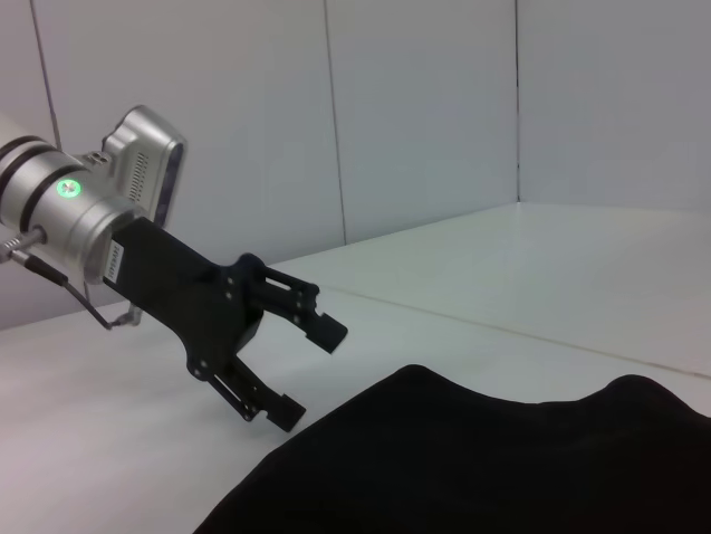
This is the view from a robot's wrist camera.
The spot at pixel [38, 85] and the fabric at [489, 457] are 26 in apart.
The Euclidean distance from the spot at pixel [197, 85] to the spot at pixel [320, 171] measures 9 in.
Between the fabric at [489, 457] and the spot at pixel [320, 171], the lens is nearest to the fabric at [489, 457].
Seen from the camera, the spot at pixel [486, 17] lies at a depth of 46 in.
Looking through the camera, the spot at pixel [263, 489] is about 15 in away.
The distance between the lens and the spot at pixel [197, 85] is 35 in.
